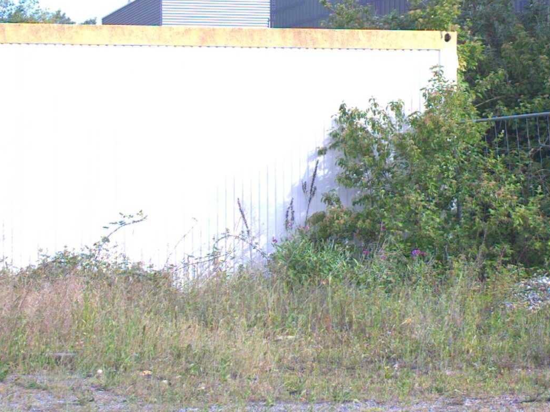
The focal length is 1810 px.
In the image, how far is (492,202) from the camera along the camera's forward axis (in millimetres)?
16597

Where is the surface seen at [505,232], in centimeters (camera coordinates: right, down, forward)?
(216, 25, 1699)

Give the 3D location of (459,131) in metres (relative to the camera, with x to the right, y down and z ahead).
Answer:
(1.78, -0.72, 17.51)

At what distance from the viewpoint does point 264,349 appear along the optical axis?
41.6 feet

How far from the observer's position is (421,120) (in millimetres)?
17844

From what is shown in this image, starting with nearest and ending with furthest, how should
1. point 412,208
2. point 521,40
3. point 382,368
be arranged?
point 382,368 → point 412,208 → point 521,40

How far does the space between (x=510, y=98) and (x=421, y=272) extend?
3.55 m

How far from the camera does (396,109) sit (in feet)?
58.5

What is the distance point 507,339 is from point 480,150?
12.4ft

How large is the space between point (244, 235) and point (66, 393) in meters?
6.40

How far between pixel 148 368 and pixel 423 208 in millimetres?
5676

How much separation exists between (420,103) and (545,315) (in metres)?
3.97

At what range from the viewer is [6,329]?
1415cm

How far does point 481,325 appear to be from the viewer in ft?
44.1

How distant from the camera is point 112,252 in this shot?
16.9m

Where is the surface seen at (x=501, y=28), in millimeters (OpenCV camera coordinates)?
(2632, -2058, 21038)

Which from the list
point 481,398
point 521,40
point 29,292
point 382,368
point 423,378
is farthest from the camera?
point 521,40

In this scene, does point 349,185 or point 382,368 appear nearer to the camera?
point 382,368

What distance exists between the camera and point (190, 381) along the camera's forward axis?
11832mm

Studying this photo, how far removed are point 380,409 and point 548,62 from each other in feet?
31.8

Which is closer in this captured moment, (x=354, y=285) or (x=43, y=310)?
(x=43, y=310)

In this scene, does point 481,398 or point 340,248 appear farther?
point 340,248

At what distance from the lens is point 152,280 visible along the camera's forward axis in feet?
51.4
